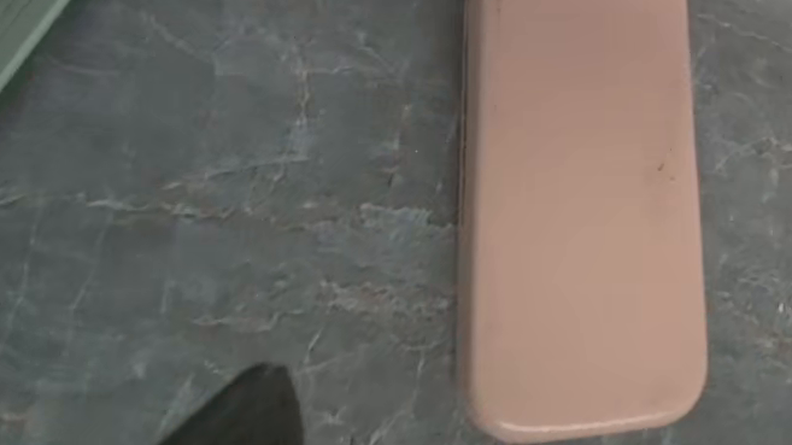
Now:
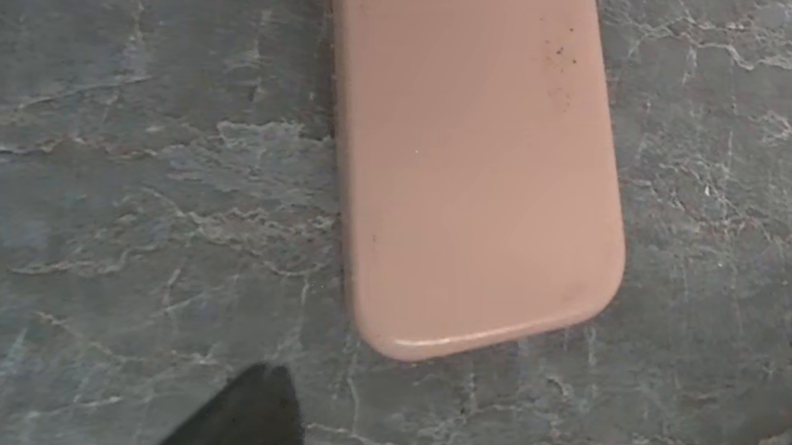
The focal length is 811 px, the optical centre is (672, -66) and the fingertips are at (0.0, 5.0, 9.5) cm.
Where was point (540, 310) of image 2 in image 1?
[629, 409]
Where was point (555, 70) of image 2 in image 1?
[654, 183]
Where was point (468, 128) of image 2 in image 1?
[575, 231]
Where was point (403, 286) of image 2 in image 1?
[509, 370]
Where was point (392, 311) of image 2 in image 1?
[498, 393]
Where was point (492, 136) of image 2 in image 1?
[596, 240]
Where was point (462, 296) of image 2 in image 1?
[559, 386]
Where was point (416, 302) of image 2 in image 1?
[520, 387]
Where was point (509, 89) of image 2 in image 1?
[612, 195]
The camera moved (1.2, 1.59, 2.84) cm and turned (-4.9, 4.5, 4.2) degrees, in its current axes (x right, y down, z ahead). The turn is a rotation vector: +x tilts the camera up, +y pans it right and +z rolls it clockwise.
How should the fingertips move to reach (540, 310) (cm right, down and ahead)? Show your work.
Match in image 1: (629, 409)
Lens distortion: small
With the camera's turn undone = (629, 409) rotated by (4.9, -4.5, -4.2) degrees = (599, 326)
Parallax in x = 599 - 540 = 59 px
Pixels from centre = 599 - 672 = -73 px
Depth = (focal length * move right - pixels from centre * move ahead) / parallax = (811 * 1.2 - (-73) * 2.84) / 59 = (973.2 - (-207.32)) / 59 = 1180.52 / 59 = 20.0 cm
Right of the camera ~ -3.2 cm
Down from the camera ~ 8.7 cm
From the fingertips = (right, down, depth) - fingertips = (-3.2, 8.7, 20.0) - (0.0, 5.0, 9.5) = (-3.2, 3.7, 10.5) cm
Would the fingertips close on that exact spot? no
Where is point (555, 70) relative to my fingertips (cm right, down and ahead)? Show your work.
Match in image 1: (654, 183)
Lens distortion: small
With the camera's turn undone = (654, 183) rotated by (4.9, -4.5, -4.2) degrees = (607, 113)
Parallax in x = 607 - 555 = 52 px
Pixels from centre = 607 - 672 = -65 px
Depth = (focal length * move right - pixels from centre * move ahead) / parallax = (811 * 1.2 - (-65) * 2.84) / 52 = (973.2 - (-184.6)) / 52 = 1157.8 / 52 = 22.3 cm
Right of the camera ~ -3.2 cm
Down from the camera ~ 3.5 cm
From the fingertips = (right, down, depth) - fingertips = (-3.2, 3.5, 22.3) - (0.0, 5.0, 9.5) = (-3.2, -1.5, 12.8) cm
Would the fingertips close on that exact spot? no
